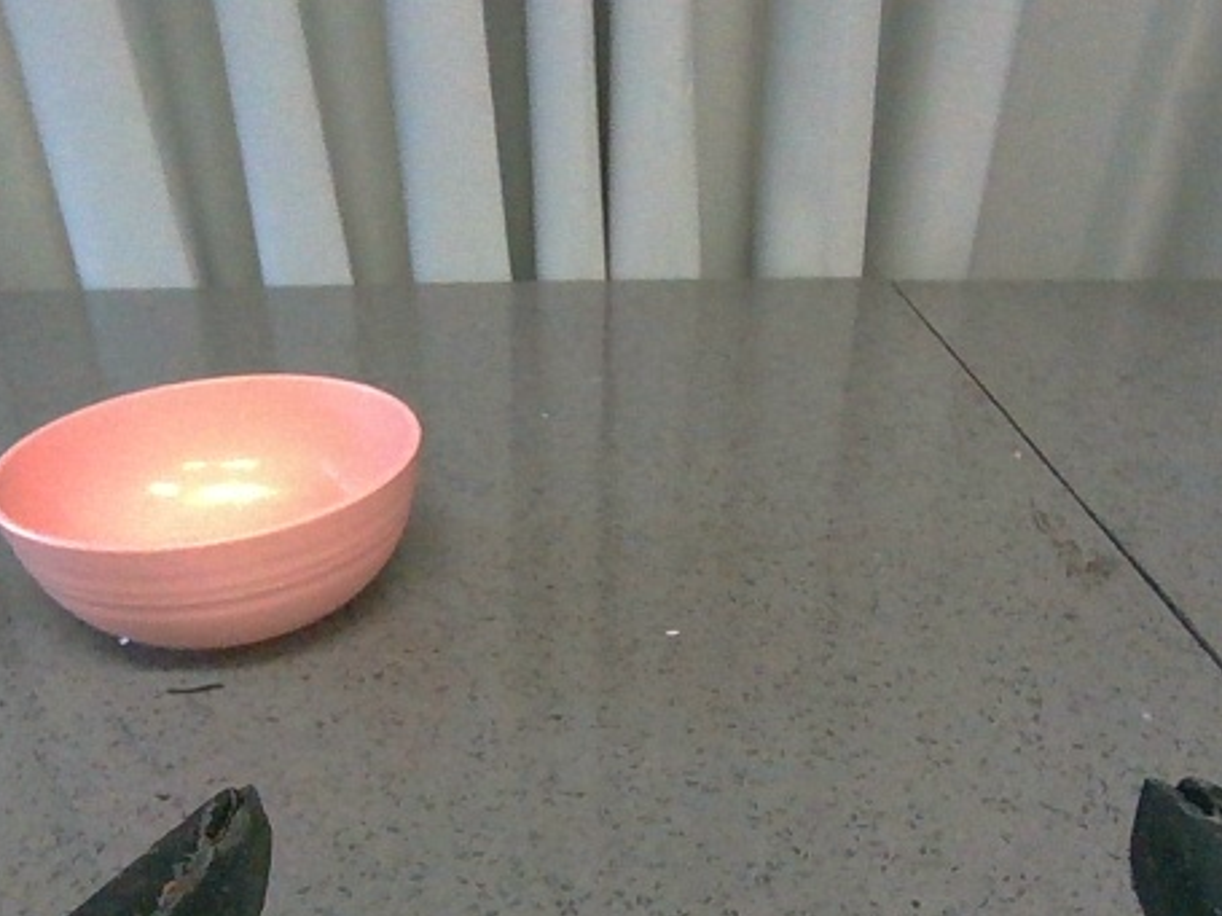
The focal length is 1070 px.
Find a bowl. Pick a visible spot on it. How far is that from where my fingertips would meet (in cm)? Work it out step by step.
Where the fingertips would meet: at (666, 808), depth: about 10.0 cm
Bowl: at (213, 514), depth: about 40.2 cm
Ahead = object depth - fingertip depth = 40.2 - 10.0 = 30.2 cm
Right of the fingertips: about -14.6 cm
Down from the fingertips: about -4.3 cm
Total distance = sqrt(ahead^2 + right^2 + down^2) = sqrt(30.2^2 + (-14.6)^2 + (-4.3)^2) = 33.8 cm
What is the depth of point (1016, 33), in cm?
64.9
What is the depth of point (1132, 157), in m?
0.70
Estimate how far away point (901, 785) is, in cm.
28.1
